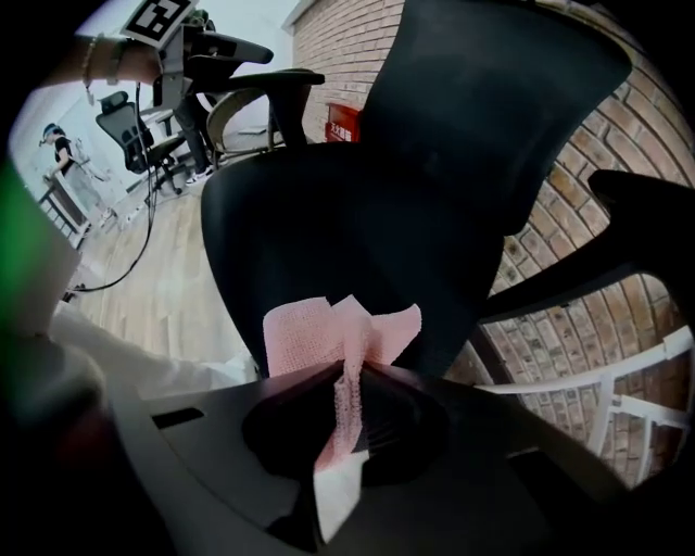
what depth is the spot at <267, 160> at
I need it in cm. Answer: It's roughly 26.7cm from the lens.
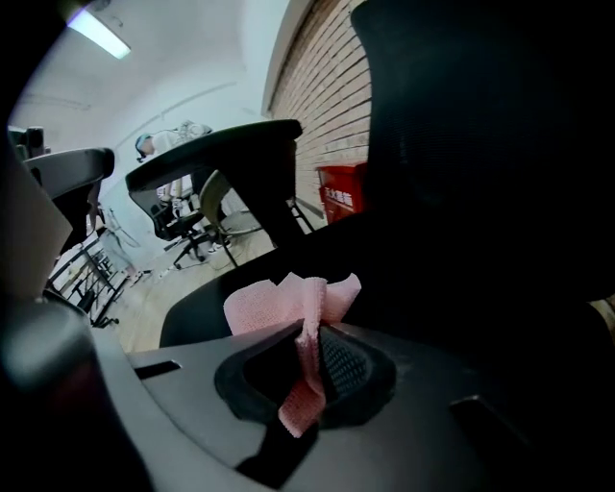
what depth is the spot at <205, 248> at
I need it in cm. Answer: It's roughly 153.8cm from the lens.
